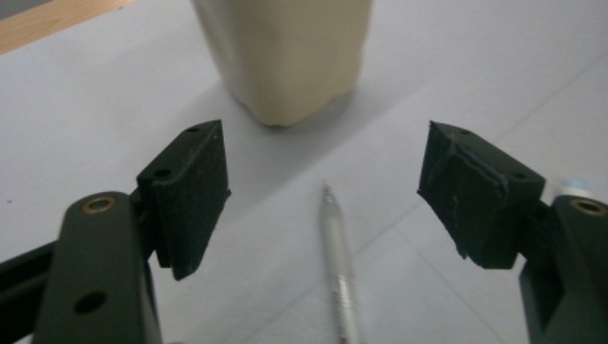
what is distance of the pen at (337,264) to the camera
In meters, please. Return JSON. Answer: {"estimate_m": 0.160}
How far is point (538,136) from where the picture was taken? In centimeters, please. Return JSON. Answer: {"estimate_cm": 19.3}
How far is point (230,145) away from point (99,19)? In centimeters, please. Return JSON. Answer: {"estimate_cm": 19.3}
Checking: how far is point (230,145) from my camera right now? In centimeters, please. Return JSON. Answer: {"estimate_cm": 20.2}
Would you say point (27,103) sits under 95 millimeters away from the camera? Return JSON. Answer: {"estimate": false}
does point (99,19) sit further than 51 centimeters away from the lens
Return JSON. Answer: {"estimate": false}
